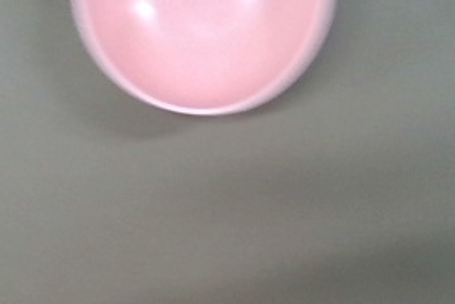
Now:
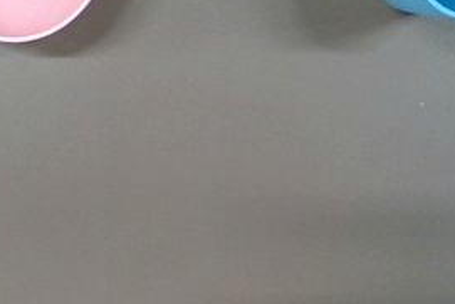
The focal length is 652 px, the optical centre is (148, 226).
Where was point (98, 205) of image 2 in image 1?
[334, 276]
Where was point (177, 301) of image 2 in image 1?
out of view
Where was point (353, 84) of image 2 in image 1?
out of view
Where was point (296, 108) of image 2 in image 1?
out of view
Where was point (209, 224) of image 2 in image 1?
out of view
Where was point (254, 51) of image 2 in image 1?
out of view
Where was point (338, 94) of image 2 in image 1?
out of view
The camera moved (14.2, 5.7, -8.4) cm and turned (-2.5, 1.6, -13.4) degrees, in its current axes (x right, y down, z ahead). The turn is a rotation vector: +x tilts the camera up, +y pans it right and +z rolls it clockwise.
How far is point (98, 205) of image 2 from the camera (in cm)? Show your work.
Match in image 1: (334, 276)
Lens distortion: small
Without the rotation = (334, 276) rotated by (2.5, -1.6, 13.4) degrees = (301, 287)
Disparity in x = 301 - 98 = 203 px
Pixels from centre = 301 - 148 = 153 px
Depth = (focal length * move right - pixels from centre * move ahead) / disparity = (652 * 14.2 - 153 * (-8.4)) / 203 = (9258.4 - (-1285.2)) / 203 = 10543.6 / 203 = 51.9 cm
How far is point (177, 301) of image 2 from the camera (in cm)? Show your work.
Match in image 1: out of view, so can't triangulate
Estimated depth ~ 53.4 cm
